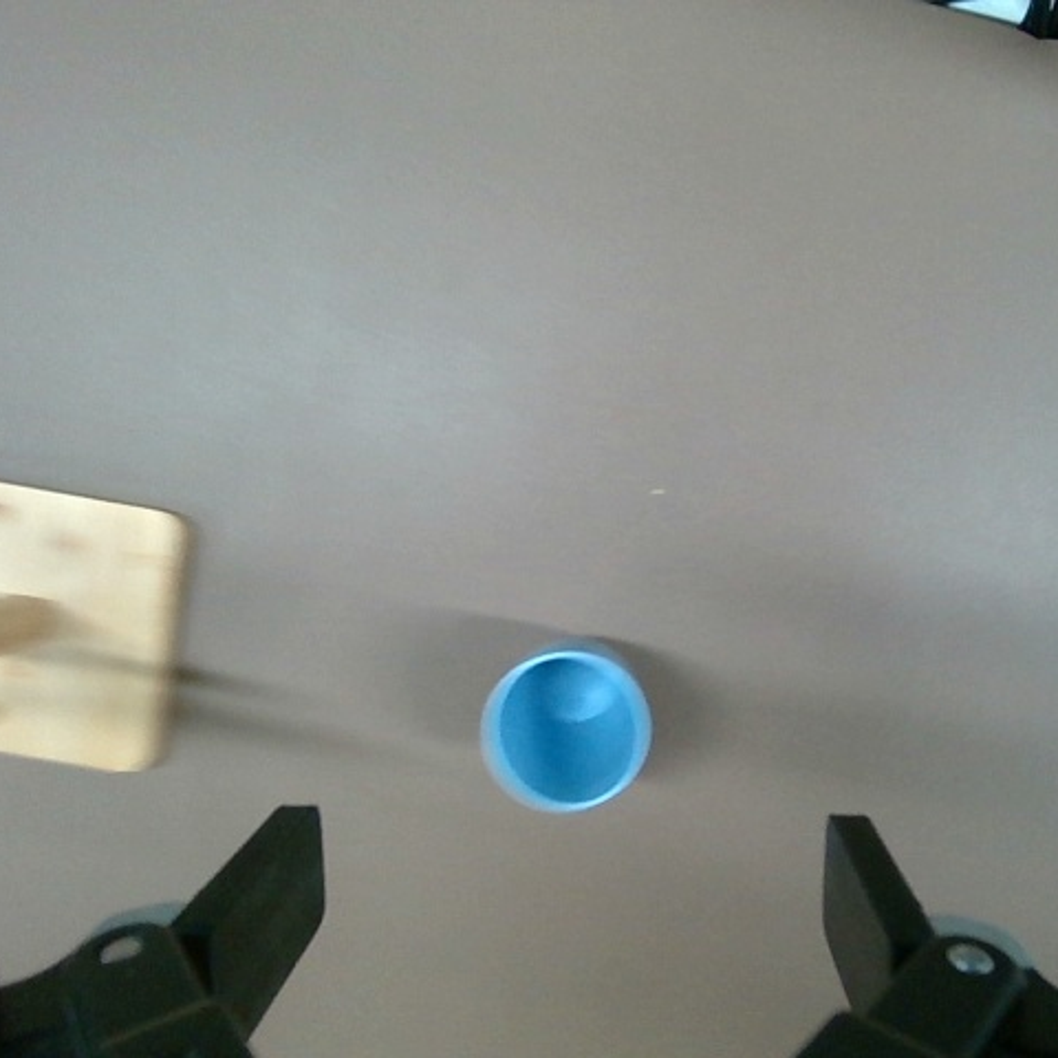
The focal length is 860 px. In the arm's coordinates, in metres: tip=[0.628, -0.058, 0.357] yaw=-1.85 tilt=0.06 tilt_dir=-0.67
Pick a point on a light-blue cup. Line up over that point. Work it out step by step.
Light-blue cup: at (565, 728)
Going straight down, the gripper lands at: (599, 623)
Offset right in the picture ≈ -0.021 m
Offset up in the picture ≈ -0.060 m
Picture right, in the arm's axes = (cos(yaw), sin(yaw)) = (cos(-1.85), sin(-1.85)) = (-0.276, -0.961)
Picture up, in the arm's axes = (-sin(yaw), cos(yaw)) = (0.961, -0.276)
Move = offset right · picture right + offset up · picture up = -0.021 · (-0.276, -0.961) + (-0.060) · (0.961, -0.276) = (-0.052, 0.037) m
Target = tip + move = (0.628, -0.058) + (-0.052, 0.037) = (0.576, -0.021) m
Distance to move = √((-0.052)² + 0.037²) = 0.064 m
Lined up to begin with (within 0.02 m)? 0.064 ≥ 0.02, so no
